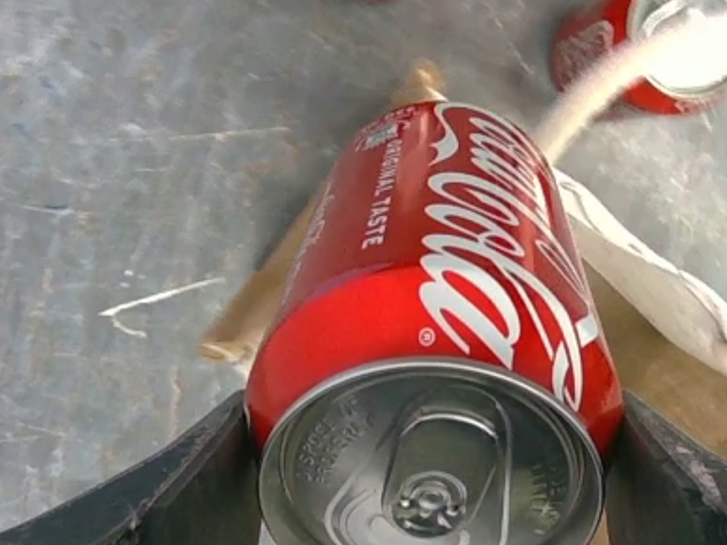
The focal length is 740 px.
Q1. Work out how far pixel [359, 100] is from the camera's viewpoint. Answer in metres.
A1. I'd estimate 0.396 m.

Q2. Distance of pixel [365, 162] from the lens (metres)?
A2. Close to 0.160 m.

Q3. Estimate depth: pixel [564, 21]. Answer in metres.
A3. Roughly 0.386 m from the viewpoint.

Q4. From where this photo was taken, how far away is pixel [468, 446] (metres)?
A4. 0.109 m, roughly.

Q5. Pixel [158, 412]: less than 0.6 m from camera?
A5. yes

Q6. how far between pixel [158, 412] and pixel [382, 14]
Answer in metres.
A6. My estimate is 0.251 m.

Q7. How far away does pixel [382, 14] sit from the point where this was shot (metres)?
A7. 0.388 m, roughly.

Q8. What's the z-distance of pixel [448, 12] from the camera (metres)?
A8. That's 0.387 m.

